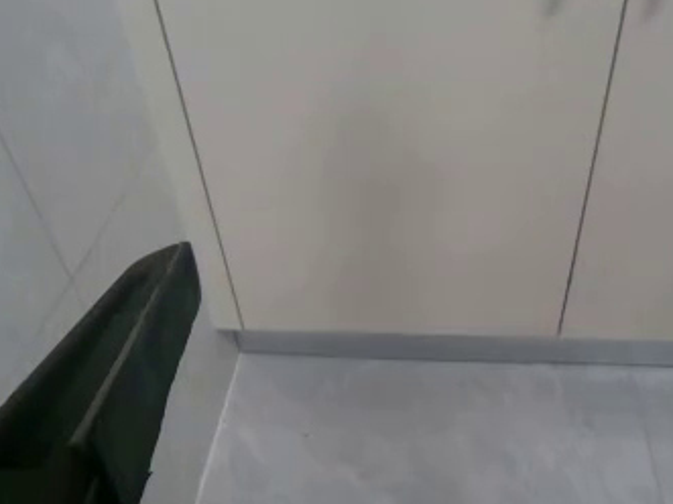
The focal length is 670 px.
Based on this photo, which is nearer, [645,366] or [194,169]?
[194,169]

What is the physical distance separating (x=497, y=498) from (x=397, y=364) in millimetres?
244

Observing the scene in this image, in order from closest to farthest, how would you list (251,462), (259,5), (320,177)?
(259,5), (320,177), (251,462)

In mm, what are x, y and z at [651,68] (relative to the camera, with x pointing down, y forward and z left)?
(-169, 586, -289)

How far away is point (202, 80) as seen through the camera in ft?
2.112

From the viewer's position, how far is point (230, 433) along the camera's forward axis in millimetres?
867

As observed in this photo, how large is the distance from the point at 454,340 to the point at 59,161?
1.894ft

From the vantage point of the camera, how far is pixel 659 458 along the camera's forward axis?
30.84 inches

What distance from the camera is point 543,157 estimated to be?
2.159 feet

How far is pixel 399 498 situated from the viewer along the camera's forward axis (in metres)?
0.781

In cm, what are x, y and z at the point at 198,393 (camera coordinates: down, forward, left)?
(17.5, 81.6, 16.8)

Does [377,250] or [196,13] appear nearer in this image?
[196,13]

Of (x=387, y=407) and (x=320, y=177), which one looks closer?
(x=320, y=177)

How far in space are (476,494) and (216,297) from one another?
40.1 cm

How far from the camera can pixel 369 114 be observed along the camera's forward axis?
0.649 metres

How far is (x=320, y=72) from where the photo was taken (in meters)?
0.627

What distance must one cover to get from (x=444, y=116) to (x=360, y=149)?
90 millimetres

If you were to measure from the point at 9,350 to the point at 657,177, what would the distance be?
604mm

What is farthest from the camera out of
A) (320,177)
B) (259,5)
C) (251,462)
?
(251,462)

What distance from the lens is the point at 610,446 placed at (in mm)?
806

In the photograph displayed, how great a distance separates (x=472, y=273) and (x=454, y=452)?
0.239 m

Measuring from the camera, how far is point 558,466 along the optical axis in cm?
79.2

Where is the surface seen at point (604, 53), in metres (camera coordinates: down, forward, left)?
(-0.179, 0.584, -0.243)
